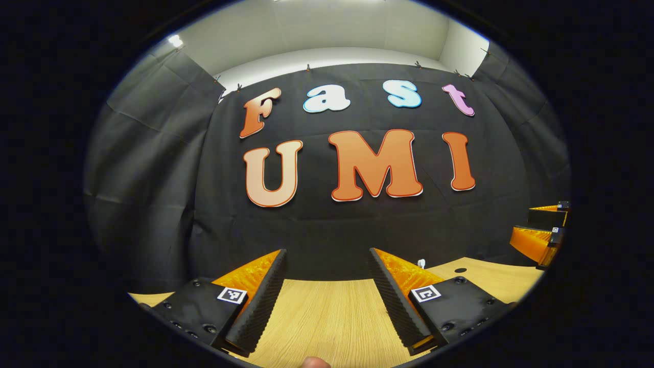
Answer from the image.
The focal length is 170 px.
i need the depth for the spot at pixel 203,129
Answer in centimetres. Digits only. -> 24.6
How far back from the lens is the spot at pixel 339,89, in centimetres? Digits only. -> 21.1
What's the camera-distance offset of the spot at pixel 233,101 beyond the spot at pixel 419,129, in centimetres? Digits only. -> 7.6
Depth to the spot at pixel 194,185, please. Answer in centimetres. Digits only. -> 23.0
